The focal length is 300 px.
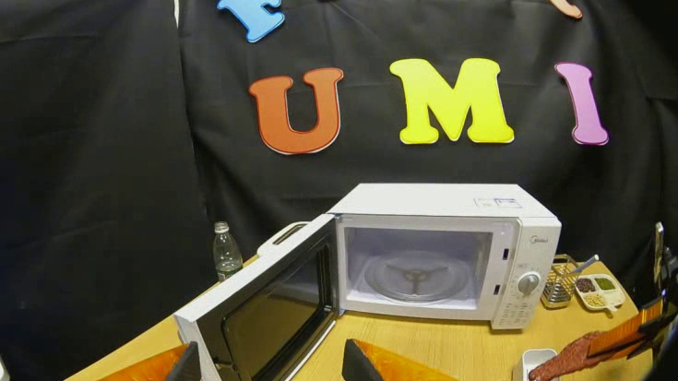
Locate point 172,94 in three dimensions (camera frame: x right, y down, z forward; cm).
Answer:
(-53.3, -38.3, 82.3)

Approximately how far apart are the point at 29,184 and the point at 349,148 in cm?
97.1

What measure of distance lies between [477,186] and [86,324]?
122.9 cm

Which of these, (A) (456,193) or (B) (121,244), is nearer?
(A) (456,193)

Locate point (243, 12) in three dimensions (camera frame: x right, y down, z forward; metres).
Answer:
(-0.289, -0.725, 0.824)

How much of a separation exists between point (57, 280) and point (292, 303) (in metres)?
0.79

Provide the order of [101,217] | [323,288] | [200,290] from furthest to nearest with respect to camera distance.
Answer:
[200,290] → [101,217] → [323,288]

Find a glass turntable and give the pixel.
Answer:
(416, 276)

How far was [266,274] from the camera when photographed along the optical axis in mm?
311

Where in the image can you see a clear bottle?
[227, 252]

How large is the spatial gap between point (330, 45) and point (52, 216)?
1030mm

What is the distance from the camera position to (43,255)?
0.52 metres

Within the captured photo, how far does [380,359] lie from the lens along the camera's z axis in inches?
4.52

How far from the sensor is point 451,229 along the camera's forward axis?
45.1 centimetres

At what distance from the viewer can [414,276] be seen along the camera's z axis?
0.60 m

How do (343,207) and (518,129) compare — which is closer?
(343,207)

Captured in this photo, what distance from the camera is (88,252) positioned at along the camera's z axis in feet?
2.06

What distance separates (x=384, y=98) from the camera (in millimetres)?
823

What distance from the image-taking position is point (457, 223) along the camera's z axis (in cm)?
44.6

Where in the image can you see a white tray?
[539,357]

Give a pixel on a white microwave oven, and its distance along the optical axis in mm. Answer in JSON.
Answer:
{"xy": [456, 250], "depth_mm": 653}
